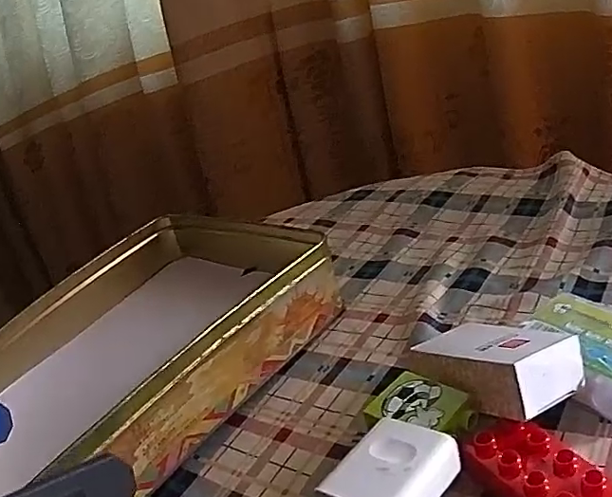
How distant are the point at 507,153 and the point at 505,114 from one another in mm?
54

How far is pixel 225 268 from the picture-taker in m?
0.466

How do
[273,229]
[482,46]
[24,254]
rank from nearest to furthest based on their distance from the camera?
[273,229], [482,46], [24,254]

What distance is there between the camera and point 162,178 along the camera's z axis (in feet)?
3.734

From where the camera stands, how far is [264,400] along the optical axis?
12.87 inches

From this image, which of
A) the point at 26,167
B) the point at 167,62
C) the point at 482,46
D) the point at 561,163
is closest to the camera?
the point at 561,163

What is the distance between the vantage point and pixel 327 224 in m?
0.509

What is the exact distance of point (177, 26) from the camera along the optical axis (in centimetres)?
82.2

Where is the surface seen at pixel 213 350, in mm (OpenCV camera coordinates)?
(-50, 51, 302)

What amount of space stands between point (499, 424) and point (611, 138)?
53.8 cm

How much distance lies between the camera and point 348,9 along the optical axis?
760mm

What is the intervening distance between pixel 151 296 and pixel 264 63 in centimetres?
51.7

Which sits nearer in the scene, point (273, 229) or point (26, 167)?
point (273, 229)

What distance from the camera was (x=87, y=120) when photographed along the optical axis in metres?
1.191

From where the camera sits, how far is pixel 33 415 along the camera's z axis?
1.192 feet

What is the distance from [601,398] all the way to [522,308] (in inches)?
4.21

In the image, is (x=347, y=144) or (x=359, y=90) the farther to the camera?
(x=347, y=144)

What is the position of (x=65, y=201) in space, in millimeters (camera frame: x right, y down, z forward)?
(-618, -137, 1398)

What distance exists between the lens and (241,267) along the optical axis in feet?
1.503

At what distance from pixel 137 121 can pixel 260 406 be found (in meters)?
0.926

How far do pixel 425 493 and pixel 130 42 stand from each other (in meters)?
1.066

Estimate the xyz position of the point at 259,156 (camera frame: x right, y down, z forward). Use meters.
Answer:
(-0.077, -0.144, 0.916)

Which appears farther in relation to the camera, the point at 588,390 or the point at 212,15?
the point at 212,15
